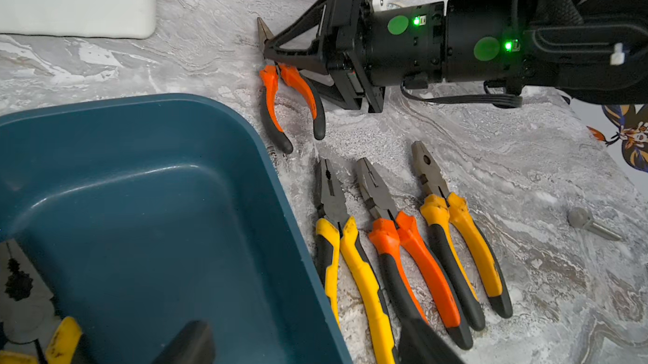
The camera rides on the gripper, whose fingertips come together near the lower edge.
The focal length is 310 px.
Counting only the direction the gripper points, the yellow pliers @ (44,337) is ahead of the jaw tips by 1.7 inches.
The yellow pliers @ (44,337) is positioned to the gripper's left.
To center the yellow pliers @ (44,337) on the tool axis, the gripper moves 5.3 inches left and 2.3 inches down.
